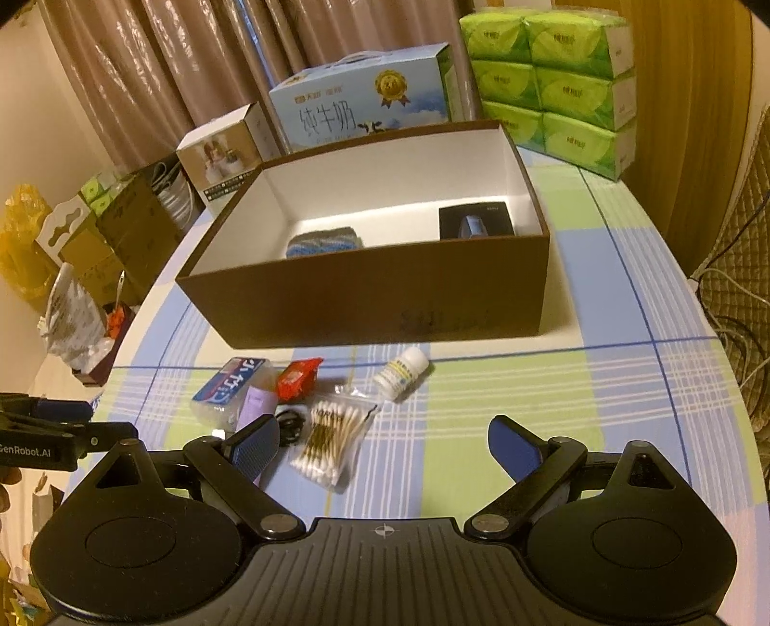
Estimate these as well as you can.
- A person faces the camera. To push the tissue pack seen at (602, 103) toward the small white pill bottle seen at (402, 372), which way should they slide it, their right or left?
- Right
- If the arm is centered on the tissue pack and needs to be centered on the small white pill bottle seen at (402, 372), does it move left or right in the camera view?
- Left
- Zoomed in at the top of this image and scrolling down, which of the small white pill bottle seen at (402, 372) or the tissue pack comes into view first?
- The tissue pack
